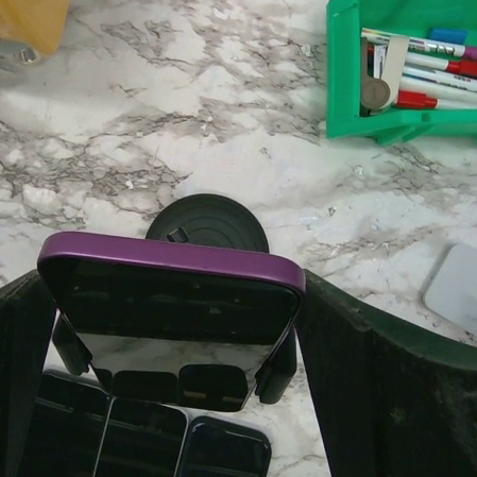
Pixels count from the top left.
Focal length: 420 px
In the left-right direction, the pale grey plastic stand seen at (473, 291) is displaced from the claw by 0.261 metres right.
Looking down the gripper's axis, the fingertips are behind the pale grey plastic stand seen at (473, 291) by 0.109 metres.
